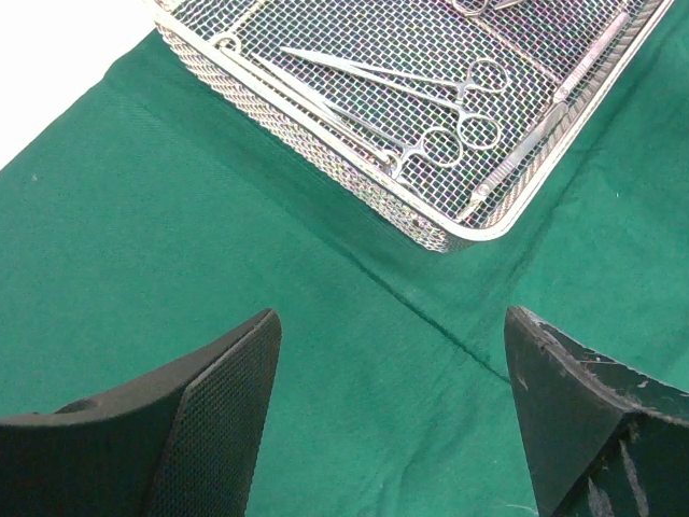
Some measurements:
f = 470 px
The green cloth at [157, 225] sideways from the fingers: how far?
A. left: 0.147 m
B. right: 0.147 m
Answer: A
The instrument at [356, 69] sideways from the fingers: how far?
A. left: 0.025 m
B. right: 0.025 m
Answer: A
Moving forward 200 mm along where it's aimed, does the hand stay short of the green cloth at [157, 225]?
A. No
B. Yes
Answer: A
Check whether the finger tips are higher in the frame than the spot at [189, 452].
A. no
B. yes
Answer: B
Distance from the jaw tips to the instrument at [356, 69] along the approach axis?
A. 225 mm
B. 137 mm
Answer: A
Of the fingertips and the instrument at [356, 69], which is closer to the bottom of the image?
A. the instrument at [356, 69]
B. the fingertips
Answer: B
